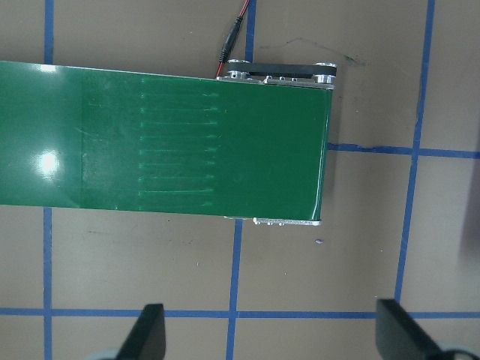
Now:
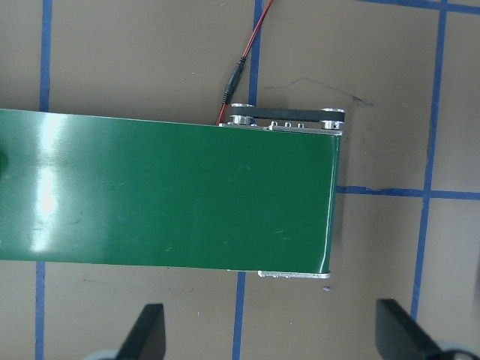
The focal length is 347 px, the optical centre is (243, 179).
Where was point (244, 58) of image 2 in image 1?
[241, 17]
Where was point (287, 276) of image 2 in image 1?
[281, 223]
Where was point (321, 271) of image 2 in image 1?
[313, 218]
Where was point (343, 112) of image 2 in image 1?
[334, 66]
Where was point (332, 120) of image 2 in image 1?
[324, 74]
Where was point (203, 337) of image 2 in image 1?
[202, 287]
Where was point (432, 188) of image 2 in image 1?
[420, 146]
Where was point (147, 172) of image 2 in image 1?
[148, 122]
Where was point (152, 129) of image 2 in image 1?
[153, 81]
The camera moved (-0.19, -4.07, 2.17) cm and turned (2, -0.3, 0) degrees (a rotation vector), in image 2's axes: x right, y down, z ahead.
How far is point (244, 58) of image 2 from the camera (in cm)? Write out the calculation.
Same point in image 1: (241, 17)
Lens distortion: small
Without the rotation = (241, 17) rotated by (-2, 0.3, 0) degrees = (243, 32)
Disparity in y = 32 - 58 = -26 px
Pixels from centre = 32 - 179 = -147 px
Depth = (focal length * move down - pixels from centre * move ahead) / disparity = (347 * (-4.07) - (-147) * 2.17) / (-26) = (-1412.29 - (-318.99)) / (-26) = -1093.3 / (-26) = 42.0 cm
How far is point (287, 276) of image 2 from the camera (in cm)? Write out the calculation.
Same point in image 1: (281, 223)
Lens distortion: small
Without the rotation = (281, 223) rotated by (-2, 0.3, 0) degrees = (283, 235)
Disparity in y = 235 - 276 = -41 px
Pixels from centre = 235 - 179 = 56 px
Depth = (focal length * move down - pixels from centre * move ahead) / disparity = (347 * (-4.07) - 56 * 2.17) / (-41) = (-1412.29 - 121.52) / (-41) = -1533.81 / (-41) = 37.4 cm
